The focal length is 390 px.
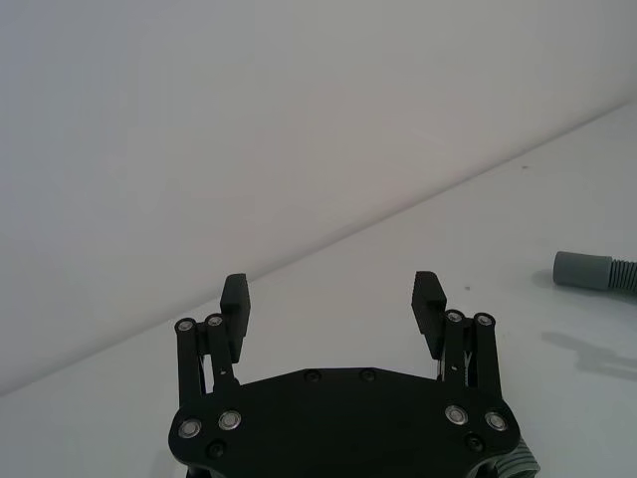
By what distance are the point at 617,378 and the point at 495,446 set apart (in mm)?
225

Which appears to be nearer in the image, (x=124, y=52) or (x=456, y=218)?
(x=124, y=52)

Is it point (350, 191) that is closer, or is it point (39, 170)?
point (39, 170)

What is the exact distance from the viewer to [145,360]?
0.299m

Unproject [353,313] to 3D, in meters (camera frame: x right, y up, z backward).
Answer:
(0.030, -0.059, -0.322)

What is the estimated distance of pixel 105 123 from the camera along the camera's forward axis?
270mm

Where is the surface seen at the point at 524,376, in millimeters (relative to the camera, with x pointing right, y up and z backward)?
(135, -89, -254)

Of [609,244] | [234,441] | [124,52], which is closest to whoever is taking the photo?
[234,441]

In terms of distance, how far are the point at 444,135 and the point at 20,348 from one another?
0.482 metres

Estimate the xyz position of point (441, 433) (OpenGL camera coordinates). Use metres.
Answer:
(0.028, -0.044, -0.089)

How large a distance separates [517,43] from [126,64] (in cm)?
46.5

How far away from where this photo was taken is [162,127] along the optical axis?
11.47 inches

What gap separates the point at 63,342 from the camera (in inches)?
12.50

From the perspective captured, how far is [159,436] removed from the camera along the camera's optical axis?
0.798 ft

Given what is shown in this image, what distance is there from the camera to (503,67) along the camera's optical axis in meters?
0.499

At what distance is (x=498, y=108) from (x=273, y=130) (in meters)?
0.348

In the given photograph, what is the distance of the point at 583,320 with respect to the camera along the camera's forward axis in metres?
0.290

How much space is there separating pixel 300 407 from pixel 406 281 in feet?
0.879

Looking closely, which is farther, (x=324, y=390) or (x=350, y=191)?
(x=350, y=191)

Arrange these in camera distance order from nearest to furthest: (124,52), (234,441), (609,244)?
(234,441)
(124,52)
(609,244)

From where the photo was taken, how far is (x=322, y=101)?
14.21 inches

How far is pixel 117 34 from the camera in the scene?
254 millimetres

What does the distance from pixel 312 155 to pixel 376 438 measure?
0.320m
